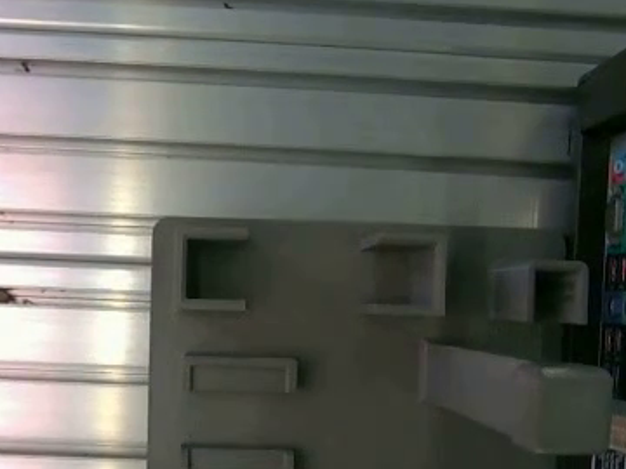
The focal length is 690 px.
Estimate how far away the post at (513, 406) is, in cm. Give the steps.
Real span ≈ 2.7 cm
Opposite edges: (509, 438), (521, 359)
Span in pixels = √((521 − 509)² + (438 − 359)²) = 80 px
Depth = focal length × real span / span in pixels = 690 × 2.7 / 80 = 23.3 cm
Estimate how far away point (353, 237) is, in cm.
35.2
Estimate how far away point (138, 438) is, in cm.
35.9
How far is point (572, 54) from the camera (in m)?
0.359
